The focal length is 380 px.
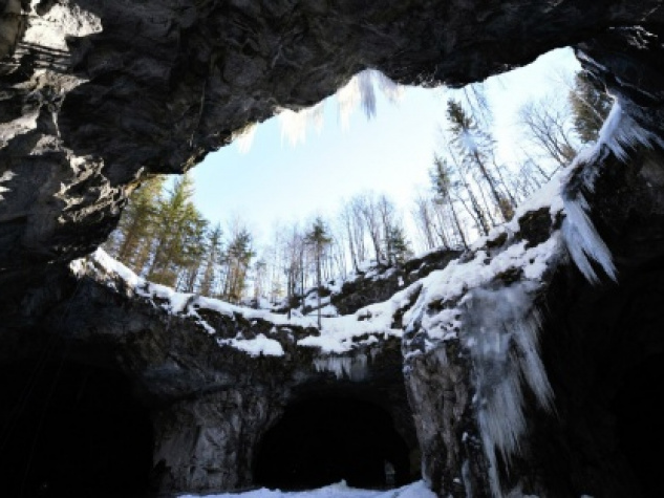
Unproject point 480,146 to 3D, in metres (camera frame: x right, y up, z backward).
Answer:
(8.80, 6.06, -22.39)

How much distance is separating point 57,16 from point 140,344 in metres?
10.5

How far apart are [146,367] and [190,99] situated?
33.1ft

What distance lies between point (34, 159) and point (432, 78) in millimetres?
6408

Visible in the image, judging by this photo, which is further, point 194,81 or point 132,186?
point 132,186

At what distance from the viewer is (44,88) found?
5099mm

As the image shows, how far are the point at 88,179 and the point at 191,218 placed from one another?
20.4 meters

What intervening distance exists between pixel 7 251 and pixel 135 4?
17.1ft

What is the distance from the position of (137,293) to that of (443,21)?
11446 millimetres

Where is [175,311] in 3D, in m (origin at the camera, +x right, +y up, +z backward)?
(-5.44, -2.20, -13.19)

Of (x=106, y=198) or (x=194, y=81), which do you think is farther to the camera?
(x=106, y=198)

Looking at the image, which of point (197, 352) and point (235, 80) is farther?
point (197, 352)

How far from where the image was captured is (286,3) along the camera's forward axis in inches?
201

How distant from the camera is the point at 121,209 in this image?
26.8ft

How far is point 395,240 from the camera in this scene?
2952 centimetres

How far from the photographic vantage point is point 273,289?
3587cm

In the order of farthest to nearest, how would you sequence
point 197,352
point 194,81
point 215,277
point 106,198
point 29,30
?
point 215,277 → point 197,352 → point 106,198 → point 194,81 → point 29,30

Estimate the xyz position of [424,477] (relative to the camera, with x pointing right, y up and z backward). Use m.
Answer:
(1.91, -4.74, -7.84)

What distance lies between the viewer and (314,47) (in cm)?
571

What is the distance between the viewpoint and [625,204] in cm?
626

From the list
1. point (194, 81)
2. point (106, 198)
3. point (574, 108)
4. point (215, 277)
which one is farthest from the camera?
point (215, 277)

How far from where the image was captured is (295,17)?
17.3ft

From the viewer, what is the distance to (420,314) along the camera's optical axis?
909cm
